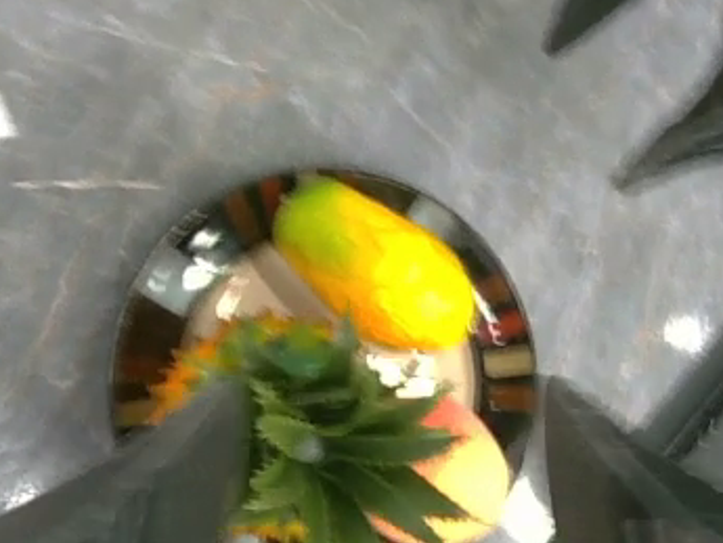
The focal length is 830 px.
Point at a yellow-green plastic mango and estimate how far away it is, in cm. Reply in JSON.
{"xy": [376, 269], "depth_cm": 38.8}
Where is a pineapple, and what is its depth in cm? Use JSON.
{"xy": [338, 443], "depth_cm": 29.1}
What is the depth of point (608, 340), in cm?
50.3
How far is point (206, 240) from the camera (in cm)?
41.0
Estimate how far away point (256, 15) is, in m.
0.46
